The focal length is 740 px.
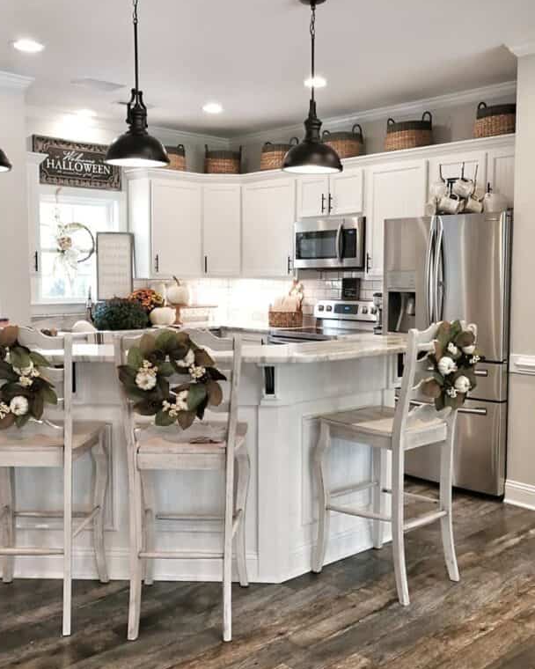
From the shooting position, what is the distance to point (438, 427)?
11.1ft

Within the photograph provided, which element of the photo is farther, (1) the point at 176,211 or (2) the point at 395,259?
(1) the point at 176,211

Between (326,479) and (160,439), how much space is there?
923 mm

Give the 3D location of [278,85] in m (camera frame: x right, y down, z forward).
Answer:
(0.08, -1.79, 5.39)

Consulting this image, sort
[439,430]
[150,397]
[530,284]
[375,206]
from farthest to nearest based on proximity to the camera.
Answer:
[375,206] > [530,284] > [439,430] > [150,397]

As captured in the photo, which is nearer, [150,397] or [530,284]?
[150,397]

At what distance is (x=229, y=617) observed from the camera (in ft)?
9.29

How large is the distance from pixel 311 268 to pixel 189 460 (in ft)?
12.2

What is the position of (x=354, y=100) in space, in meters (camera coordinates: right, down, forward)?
(0.68, -1.83, 5.87)

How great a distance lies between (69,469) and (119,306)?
111 inches

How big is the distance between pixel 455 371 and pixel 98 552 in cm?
178

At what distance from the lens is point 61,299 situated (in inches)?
250

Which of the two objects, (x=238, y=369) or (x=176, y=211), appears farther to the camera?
(x=176, y=211)

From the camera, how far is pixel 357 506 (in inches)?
148

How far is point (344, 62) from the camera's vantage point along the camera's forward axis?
189 inches

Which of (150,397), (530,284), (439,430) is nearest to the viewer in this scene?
(150,397)

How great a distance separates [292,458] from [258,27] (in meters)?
2.39

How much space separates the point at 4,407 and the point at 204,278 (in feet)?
14.7

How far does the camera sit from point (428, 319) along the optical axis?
502 cm

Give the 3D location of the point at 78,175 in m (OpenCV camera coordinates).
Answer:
(-1.62, -1.36, 6.40)

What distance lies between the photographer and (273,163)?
6.66m

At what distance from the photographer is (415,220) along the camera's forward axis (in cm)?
510

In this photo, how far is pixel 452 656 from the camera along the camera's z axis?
275 centimetres
